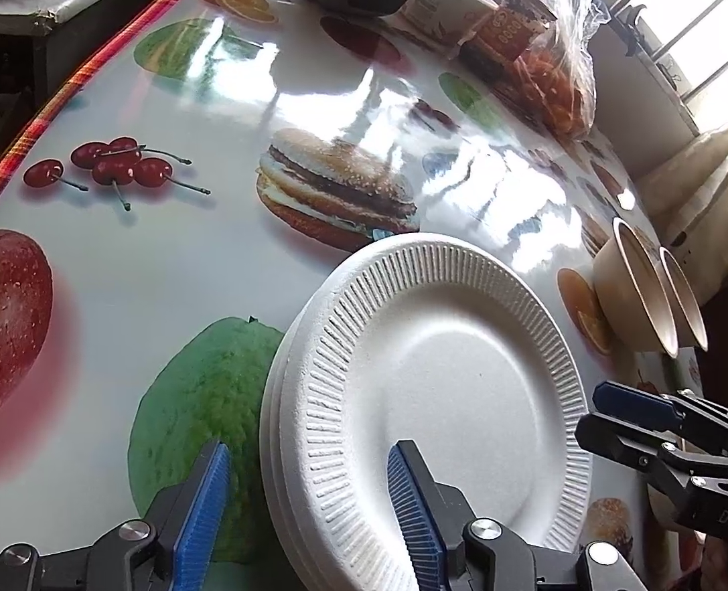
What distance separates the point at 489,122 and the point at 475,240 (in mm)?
191

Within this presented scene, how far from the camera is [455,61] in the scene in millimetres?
434

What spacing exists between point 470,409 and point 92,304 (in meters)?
0.159

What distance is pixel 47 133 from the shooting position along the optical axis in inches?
5.67

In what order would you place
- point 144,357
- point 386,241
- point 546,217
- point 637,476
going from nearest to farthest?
point 144,357 < point 386,241 < point 637,476 < point 546,217

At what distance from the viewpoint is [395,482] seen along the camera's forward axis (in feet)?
0.353

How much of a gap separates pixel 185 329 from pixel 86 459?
6.0 cm

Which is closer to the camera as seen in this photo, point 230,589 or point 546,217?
point 230,589

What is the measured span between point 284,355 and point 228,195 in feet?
0.290

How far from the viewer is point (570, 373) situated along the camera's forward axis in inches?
7.89

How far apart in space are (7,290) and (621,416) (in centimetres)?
30.1

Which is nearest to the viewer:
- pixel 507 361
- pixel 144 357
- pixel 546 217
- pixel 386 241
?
pixel 144 357

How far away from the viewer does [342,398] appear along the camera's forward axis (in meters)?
0.135

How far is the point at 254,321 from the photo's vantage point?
156mm

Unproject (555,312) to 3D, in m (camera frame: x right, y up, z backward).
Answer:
(0.136, -0.009, -0.270)

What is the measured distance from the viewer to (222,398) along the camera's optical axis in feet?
0.447

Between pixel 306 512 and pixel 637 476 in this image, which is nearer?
pixel 306 512

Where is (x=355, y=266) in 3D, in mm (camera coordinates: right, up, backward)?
(-3, 10, -150)

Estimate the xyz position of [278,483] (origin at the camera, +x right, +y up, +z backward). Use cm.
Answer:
(-2.4, -5.5, -11.1)

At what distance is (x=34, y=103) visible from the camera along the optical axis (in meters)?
0.272

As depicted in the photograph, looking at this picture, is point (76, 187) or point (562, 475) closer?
point (76, 187)

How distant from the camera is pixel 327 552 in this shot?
0.102 metres

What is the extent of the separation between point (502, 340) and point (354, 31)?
31.8 cm
